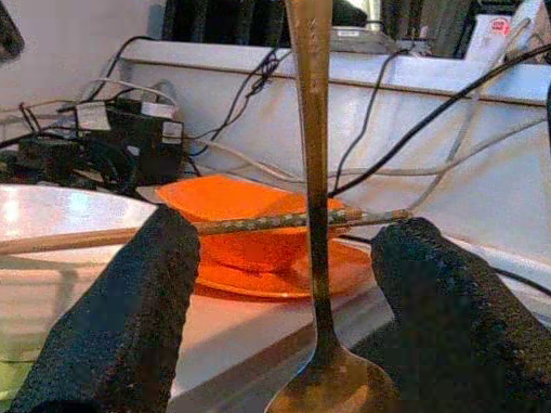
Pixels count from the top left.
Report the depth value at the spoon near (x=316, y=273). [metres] 0.109 metres.
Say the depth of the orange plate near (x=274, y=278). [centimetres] 38.7 centimetres.
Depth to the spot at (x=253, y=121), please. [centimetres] 65.7 centimetres.
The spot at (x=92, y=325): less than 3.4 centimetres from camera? No.
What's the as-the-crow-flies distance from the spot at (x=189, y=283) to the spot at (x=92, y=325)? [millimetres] 29 millimetres.
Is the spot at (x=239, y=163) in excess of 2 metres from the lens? No.
